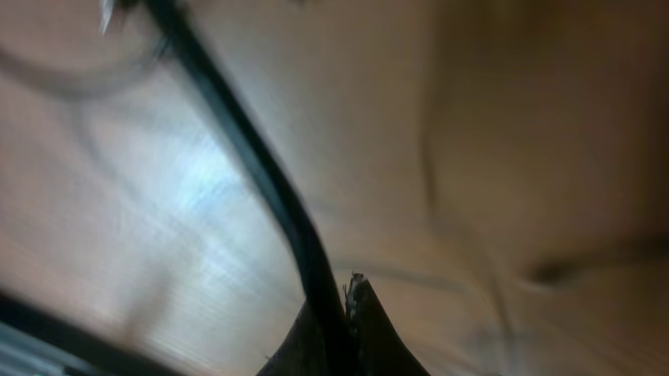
In this picture, how far from the camera is the spot at pixel column 555, row 286? (in cm)
Approx. 28.0 cm.

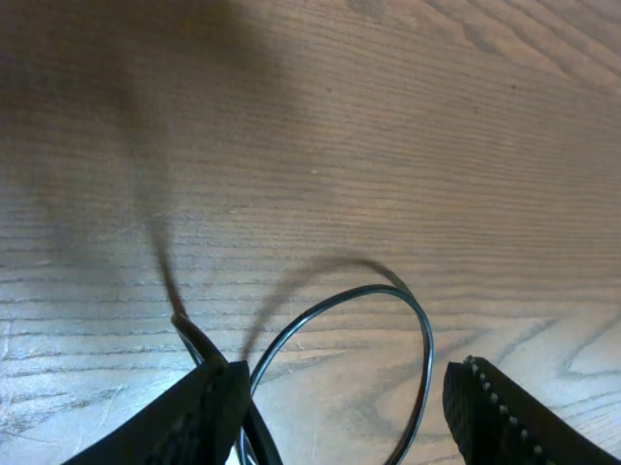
In this picture, how far from the camera is the spot at pixel column 83, row 207? (in cm)
Approx. 17.4 cm.

